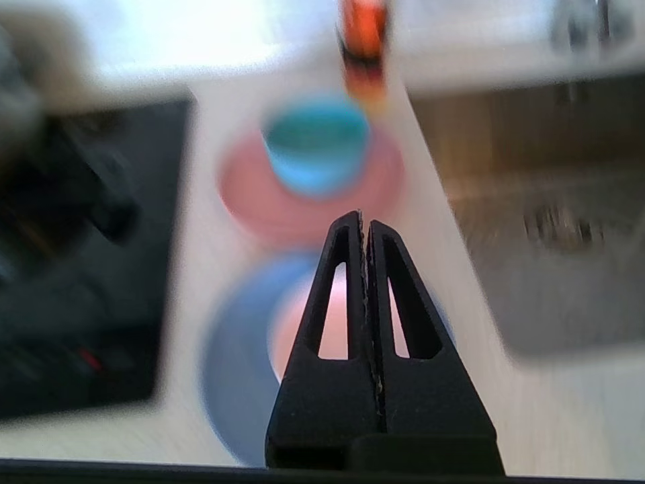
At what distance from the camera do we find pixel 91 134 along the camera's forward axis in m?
0.537

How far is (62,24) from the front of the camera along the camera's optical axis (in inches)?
22.48

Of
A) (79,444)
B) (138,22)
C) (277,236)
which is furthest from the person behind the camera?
(138,22)

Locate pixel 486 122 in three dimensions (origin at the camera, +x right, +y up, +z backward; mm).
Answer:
(241, 177, -646)

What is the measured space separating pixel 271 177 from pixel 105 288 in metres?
0.198

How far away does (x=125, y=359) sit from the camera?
1.178 feet

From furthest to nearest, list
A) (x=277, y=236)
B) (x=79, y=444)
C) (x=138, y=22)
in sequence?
1. (x=138, y=22)
2. (x=277, y=236)
3. (x=79, y=444)

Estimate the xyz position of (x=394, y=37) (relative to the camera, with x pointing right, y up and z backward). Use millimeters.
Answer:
(101, 293, -626)

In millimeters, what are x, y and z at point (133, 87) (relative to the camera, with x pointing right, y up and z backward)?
(-271, 220, -614)

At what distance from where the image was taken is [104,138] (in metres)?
0.530

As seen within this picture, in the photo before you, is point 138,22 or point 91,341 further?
point 138,22

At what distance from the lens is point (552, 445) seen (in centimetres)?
30.8

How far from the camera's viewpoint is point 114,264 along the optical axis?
1.368 feet

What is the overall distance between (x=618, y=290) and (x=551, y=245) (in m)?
0.109

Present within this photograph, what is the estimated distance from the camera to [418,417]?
7.2 centimetres

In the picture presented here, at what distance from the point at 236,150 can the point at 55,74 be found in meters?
0.354

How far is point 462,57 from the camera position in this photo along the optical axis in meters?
0.619

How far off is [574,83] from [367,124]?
36.7cm

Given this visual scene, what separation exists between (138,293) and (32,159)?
0.257 meters

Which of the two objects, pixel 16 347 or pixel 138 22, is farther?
pixel 138 22

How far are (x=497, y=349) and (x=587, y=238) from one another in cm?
43.2

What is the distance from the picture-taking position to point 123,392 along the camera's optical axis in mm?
342

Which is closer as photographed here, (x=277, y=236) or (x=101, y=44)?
(x=277, y=236)
